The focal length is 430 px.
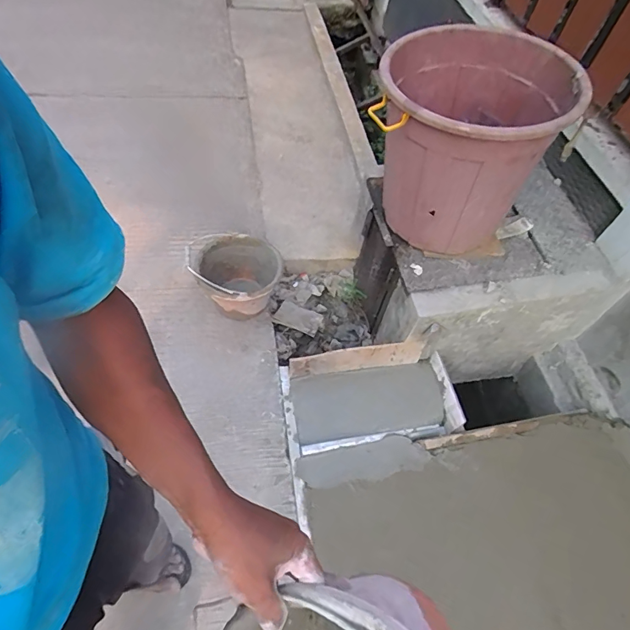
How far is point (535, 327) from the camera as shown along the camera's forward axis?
1336mm

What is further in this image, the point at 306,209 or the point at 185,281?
the point at 306,209

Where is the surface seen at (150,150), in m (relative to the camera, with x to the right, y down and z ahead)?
(-0.696, -0.698, 1.840)

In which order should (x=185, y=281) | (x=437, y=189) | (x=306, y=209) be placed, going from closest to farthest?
(x=437, y=189) < (x=185, y=281) < (x=306, y=209)

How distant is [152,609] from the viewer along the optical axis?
3.257 ft

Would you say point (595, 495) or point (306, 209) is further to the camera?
point (306, 209)

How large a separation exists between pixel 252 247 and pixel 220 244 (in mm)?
125

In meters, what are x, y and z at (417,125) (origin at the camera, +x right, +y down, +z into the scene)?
(0.227, -0.419, 0.956)

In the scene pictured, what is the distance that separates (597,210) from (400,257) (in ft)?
2.019

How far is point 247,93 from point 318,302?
1.221 metres

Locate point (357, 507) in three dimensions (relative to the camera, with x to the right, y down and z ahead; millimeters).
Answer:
(111, 506, 1149)

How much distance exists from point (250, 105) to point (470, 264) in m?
1.453

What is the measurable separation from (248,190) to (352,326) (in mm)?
734

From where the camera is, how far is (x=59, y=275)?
292 millimetres

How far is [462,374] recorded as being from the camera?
1.545m

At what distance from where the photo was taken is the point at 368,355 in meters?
1.290

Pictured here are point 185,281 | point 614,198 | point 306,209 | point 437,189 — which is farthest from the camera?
point 306,209

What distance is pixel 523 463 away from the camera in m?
1.211

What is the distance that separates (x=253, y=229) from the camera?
166.6 cm

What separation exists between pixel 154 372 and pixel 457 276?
1032 millimetres

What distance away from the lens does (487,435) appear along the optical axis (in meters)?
1.265

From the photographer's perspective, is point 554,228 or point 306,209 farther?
point 306,209

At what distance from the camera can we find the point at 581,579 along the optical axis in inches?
40.03
